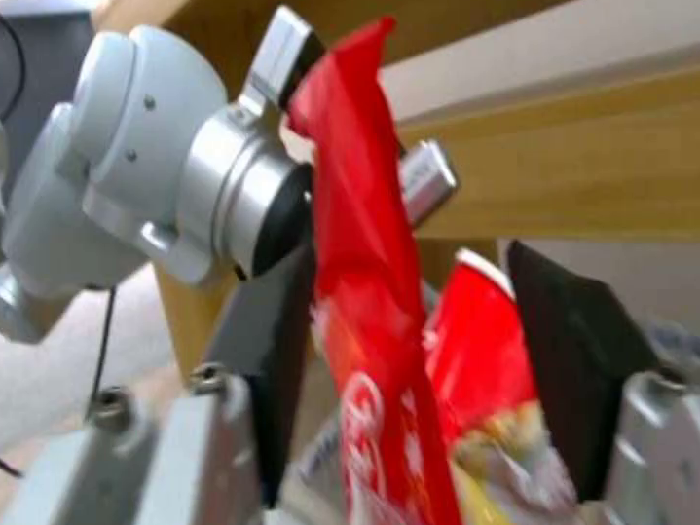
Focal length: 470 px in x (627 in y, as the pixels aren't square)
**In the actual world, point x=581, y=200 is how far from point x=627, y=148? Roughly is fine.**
Just about 5 cm.

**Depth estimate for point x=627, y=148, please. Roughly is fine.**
Around 36 cm.

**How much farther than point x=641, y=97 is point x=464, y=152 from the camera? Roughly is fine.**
About 13 cm further away.

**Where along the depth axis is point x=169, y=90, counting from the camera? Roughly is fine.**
Maybe 32 cm.

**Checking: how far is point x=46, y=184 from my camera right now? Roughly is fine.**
Somewhere near 39 cm.

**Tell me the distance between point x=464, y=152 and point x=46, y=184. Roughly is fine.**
I'd say 37 cm.

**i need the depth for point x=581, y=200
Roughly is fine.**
Somewhere near 39 cm.

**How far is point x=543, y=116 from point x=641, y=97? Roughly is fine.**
It's about 8 cm.

